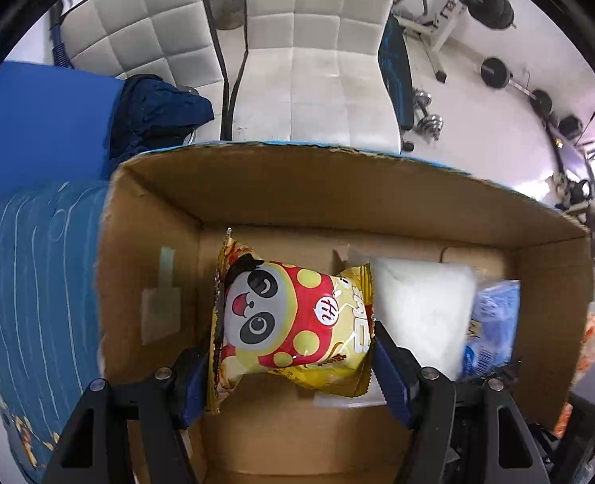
pixel (431, 155) depth estimate: 36.4 inches
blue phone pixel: blue phone not found
pixel (397, 61) distance to camera: 31.8 inches
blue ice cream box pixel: can't see any blue ice cream box
more remote of pixel (212, 244) and the open cardboard box located at (333, 195): pixel (212, 244)
pixel of the yellow-and-red panda bag: (293, 327)
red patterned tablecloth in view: no
